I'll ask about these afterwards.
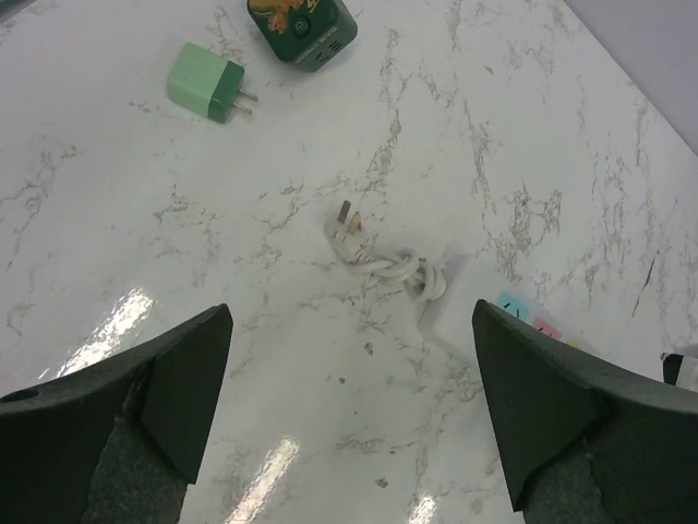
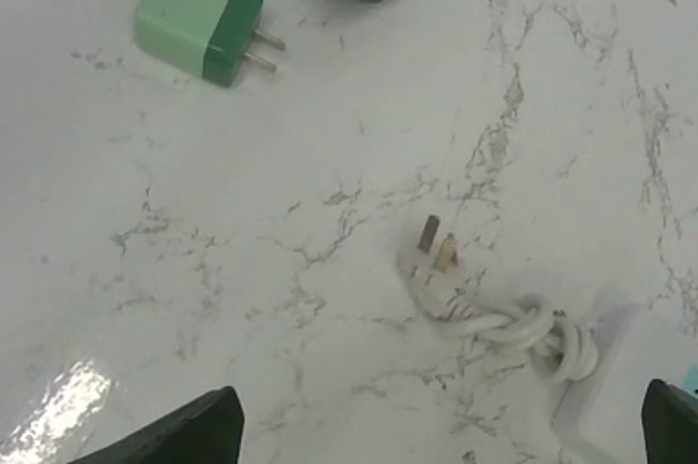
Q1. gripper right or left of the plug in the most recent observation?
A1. right

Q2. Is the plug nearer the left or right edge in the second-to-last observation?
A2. left

